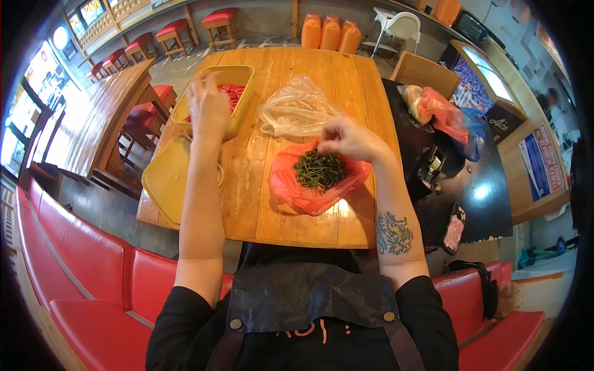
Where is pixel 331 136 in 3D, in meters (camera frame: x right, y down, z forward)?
(0.061, -0.084, 0.310)

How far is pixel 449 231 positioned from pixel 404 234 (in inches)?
11.60

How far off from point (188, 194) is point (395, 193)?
31.8 cm

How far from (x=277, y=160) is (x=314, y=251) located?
246 mm

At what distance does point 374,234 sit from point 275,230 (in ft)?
0.607

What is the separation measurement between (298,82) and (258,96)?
11.0 cm

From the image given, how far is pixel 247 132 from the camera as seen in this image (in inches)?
15.74

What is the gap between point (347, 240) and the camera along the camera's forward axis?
33.1 centimetres

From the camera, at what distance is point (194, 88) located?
0.795 ft

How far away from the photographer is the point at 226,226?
1.085 ft

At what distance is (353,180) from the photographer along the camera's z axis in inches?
13.77

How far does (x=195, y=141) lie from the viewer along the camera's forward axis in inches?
10.07

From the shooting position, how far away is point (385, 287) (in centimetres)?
23.2

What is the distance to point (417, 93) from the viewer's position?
1.548 feet

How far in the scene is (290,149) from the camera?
0.366m

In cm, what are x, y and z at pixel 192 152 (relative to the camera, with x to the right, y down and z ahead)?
(-15.6, -5.1, 25.8)

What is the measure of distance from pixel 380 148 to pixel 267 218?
224mm

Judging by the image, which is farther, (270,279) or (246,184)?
(246,184)

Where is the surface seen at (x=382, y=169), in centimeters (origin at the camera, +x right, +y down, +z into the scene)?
(13.2, -2.6, 26.6)
